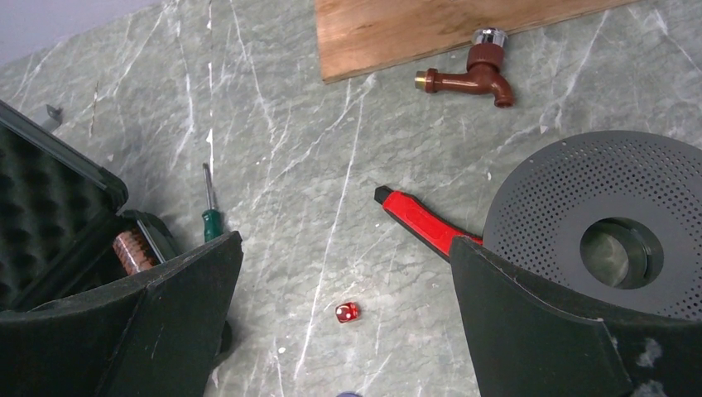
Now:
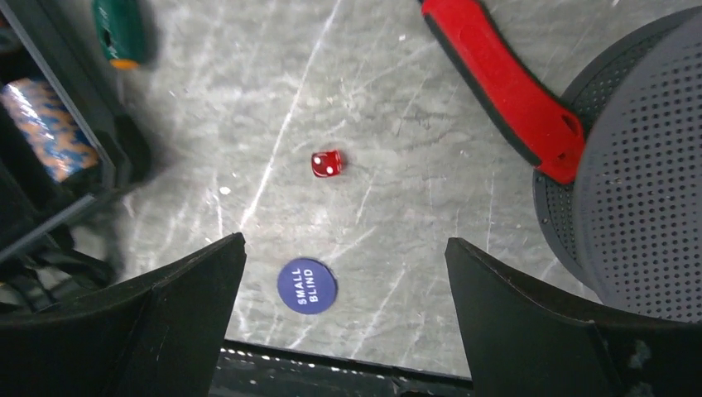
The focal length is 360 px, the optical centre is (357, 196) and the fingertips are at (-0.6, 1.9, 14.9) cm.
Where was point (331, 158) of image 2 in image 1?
[349, 307]
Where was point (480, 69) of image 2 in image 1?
[423, 231]
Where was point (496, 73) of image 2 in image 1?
[433, 231]
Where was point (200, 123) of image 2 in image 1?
[263, 305]
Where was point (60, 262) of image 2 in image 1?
out of view
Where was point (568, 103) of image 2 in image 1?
[482, 238]
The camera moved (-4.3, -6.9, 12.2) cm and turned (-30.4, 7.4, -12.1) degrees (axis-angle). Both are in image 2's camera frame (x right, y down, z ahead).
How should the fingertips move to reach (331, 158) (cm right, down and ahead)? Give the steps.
Same point in image 1: (349, 307)
Lens distortion: small
Corrected for the turn = (349, 307) rotated by (30.4, -7.4, 12.1) degrees = (299, 103)
Parallax in y = 103 - 158 = -55 px
Pixels from centre = 103 - 196 = -93 px
Depth = (focal length · move down - pixels from centre · move ahead) / parallax = (360 · (-6.9) - (-93) · 12.2) / (-55) = (-2484 - (-1134.6)) / (-55) = -1349.4 / (-55) = 24.5 cm
Right of the camera = (x - centre x) · depth / focal length = (331 - 357) · 24.5 / 360 = -1.8 cm
Down from the camera = (y - centre y) · depth / focal length = (158 - 196) · 24.5 / 360 = -2.6 cm
Offset = (right, down, depth) - fingertips = (-1.8, -2.6, 24.5) - (-0.6, 1.9, 14.9) = (-1.2, -4.5, 9.6) cm
If I closed now, would that point be between the fingertips? no
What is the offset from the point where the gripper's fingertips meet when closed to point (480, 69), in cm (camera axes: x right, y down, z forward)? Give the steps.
Same point in image 1: (423, 231)
Lens distortion: small
Corrected for the turn = (423, 231) rotated by (30.4, -7.4, 12.1) degrees = (391, 41)
Parallax in x = 391 - 480 = -89 px
Pixels from centre = 391 - 357 = 34 px
Depth = (focal length · move right - pixels from centre · move ahead) / parallax = (360 · (-4.3) - 34 · 12.2) / (-89) = (-1548 - 414.8) / (-89) = -1962.8 / (-89) = 22.1 cm
Right of the camera = (x - centre x) · depth / focal length = (480 - 357) · 22.1 / 360 = 7.6 cm
Down from the camera = (y - centre y) · depth / focal length = (69 - 196) · 22.1 / 360 = -7.8 cm
Offset = (right, down, depth) - fingertips = (7.6, -7.8, 22.1) - (-0.6, 1.9, 14.9) = (8.2, -9.7, 7.2) cm
If I closed now, would that point be between the fingertips? no
